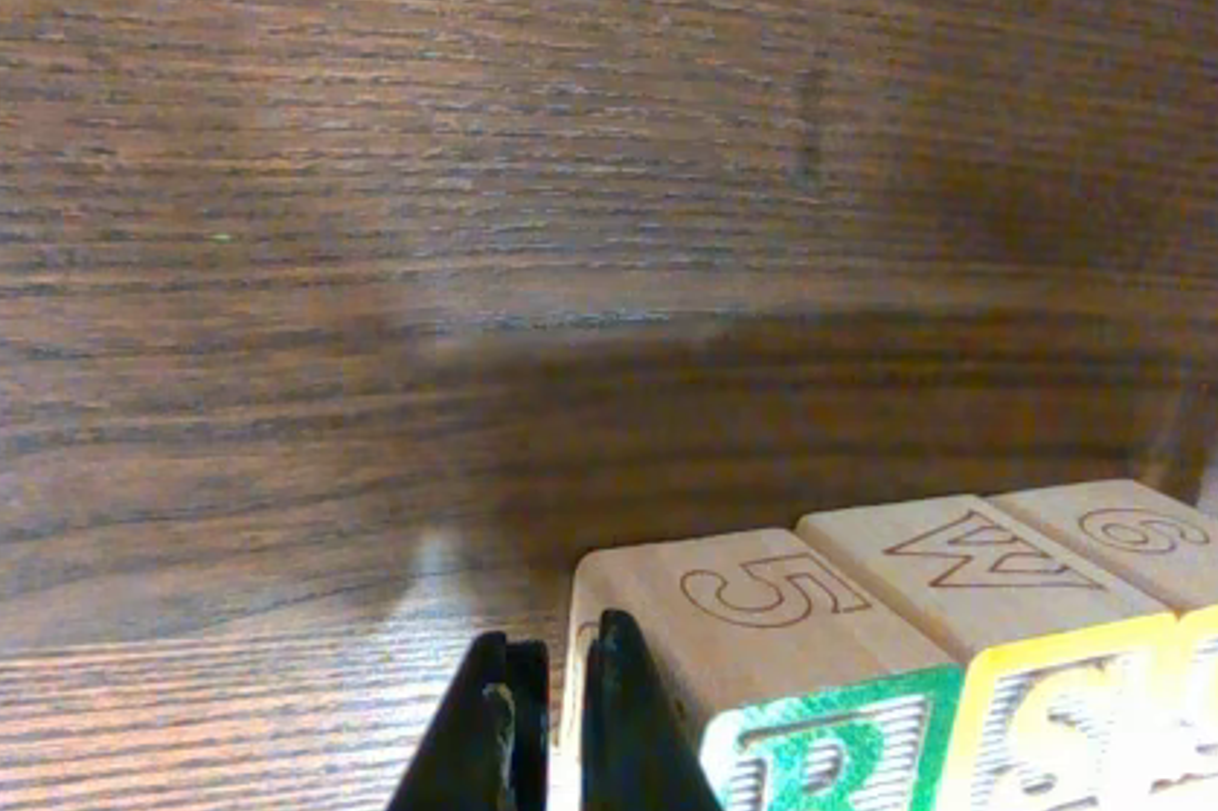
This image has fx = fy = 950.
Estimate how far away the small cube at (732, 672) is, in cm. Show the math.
True size ≈ 4.2 cm
Edges: (576, 583), (931, 787)
Size in pixels = sqrt((931 - 576)^2 + (787 - 583)^2) = 409 px
Distance from the camera = focal length * true size / size in pixels = 950 * 4.2 / 409 = 9.8 cm
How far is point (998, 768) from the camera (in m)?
0.101
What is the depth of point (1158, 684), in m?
0.106
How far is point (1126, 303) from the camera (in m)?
0.132
